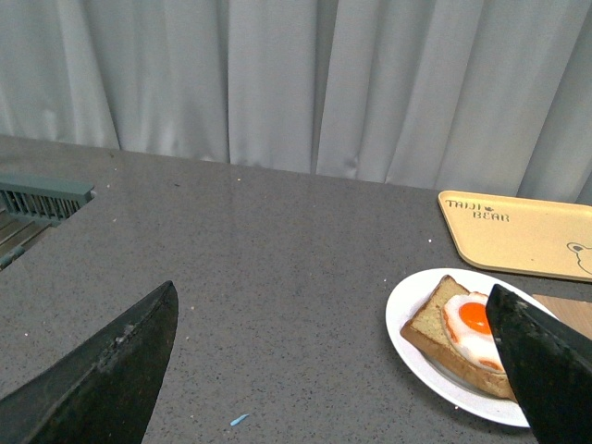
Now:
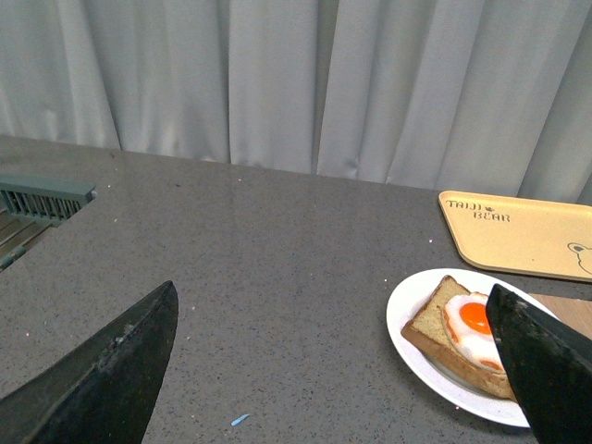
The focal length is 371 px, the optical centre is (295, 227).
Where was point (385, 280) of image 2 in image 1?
[384, 280]
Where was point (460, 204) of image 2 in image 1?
[459, 204]
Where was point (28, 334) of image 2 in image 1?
[26, 334]
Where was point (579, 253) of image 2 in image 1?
[578, 253]
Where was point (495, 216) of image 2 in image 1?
[494, 216]
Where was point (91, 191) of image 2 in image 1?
[90, 190]
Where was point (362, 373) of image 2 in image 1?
[361, 373]
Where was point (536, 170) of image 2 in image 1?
[535, 170]
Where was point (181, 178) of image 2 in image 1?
[181, 177]
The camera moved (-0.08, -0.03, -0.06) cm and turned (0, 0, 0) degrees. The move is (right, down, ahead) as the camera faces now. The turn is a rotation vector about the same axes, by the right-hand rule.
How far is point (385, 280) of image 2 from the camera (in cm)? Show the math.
In image 1: (384, 280)
Lens distortion: small
Without the rotation = (384, 280) rotated by (0, 0, 0) degrees = (384, 280)
Disparity in x = 384 - 385 = -1 px, too small to triangulate
Depth by eye ≈ 49.9 cm
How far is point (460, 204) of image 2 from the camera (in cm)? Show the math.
In image 1: (459, 204)
Lens distortion: small
Without the rotation = (459, 204) rotated by (0, 0, 0) degrees = (459, 204)
Disparity in x = 459 - 460 = -1 px, too small to triangulate
Depth by eye ≈ 68.7 cm
